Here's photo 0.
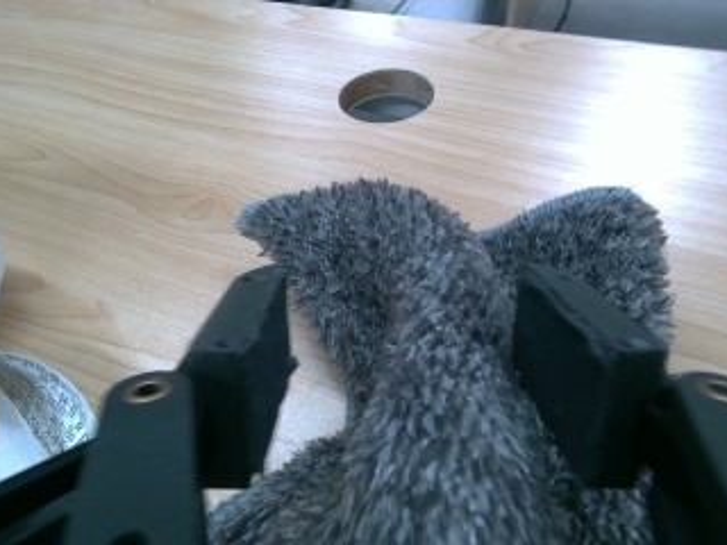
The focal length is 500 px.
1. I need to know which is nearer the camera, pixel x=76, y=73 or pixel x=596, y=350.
Pixel x=596, y=350 is nearer the lens.
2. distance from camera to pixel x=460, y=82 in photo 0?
Looks like 259mm.
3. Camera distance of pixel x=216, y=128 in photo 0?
Its depth is about 256mm.
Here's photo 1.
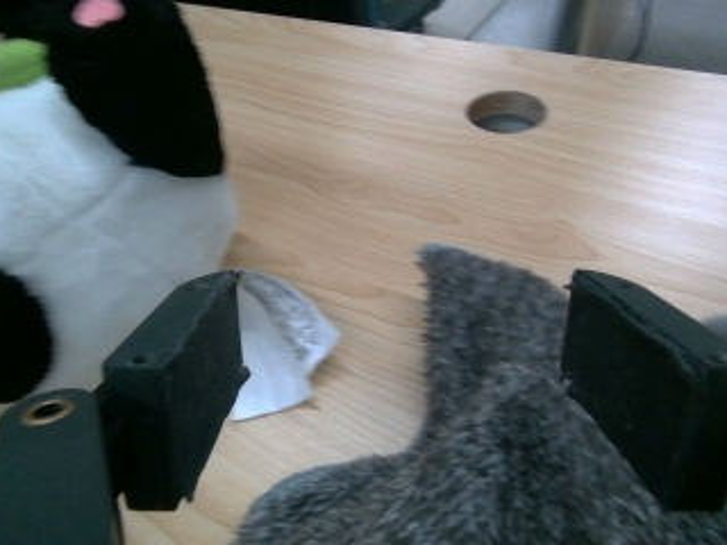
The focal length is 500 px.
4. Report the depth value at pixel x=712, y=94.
It's about 297mm away.
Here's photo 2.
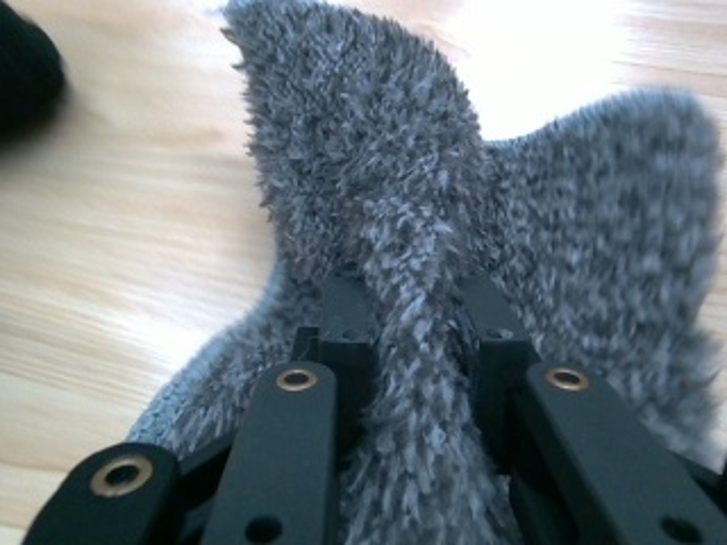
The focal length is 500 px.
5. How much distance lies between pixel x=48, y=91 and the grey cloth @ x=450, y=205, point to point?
The distance is about 160mm.
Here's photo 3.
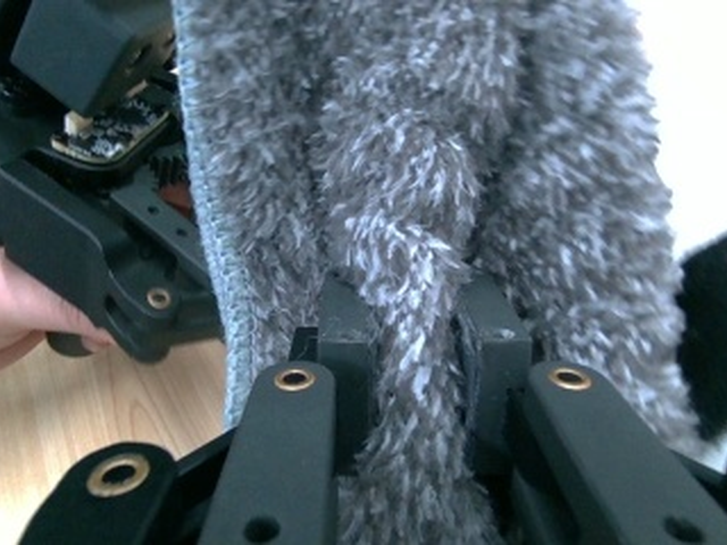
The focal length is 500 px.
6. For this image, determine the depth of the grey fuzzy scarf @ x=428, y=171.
89mm from the camera.
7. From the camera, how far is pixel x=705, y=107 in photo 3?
Pixel x=705, y=107 in photo 3 sits about 260mm away.
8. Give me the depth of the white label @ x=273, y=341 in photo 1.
That's 208mm.
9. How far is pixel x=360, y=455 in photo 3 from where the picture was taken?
Close to 78mm.
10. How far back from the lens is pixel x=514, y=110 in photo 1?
Estimated at 325mm.
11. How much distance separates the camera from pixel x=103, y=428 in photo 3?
About 228mm from the camera.
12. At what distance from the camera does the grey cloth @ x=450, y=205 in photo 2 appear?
About 93mm.
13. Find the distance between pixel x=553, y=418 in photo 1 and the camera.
Approximately 153mm.
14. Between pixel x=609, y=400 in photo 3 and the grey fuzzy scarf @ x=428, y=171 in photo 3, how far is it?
They're about 47mm apart.
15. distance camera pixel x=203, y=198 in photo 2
Maybe 152mm.
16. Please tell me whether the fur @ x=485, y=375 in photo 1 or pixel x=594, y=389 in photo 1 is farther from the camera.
The fur @ x=485, y=375 in photo 1, by depth.
